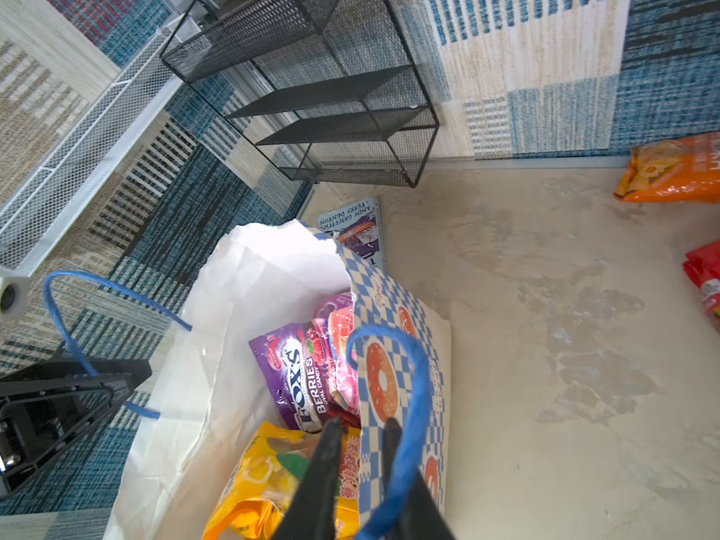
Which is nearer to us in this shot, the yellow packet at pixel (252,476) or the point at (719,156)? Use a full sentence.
Comparing the yellow packet at pixel (252,476) with the point at (719,156), the nearer to the camera is the yellow packet at pixel (252,476).
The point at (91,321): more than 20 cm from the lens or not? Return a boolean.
True
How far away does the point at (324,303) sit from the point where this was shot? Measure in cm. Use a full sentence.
Looking through the camera, the point at (324,303) is about 35.2 cm away.
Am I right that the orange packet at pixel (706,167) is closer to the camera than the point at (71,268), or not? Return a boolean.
True
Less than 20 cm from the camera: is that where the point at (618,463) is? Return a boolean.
False
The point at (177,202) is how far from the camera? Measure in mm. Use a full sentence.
From the viewpoint of this photo, the point at (177,202) is 611 mm away.
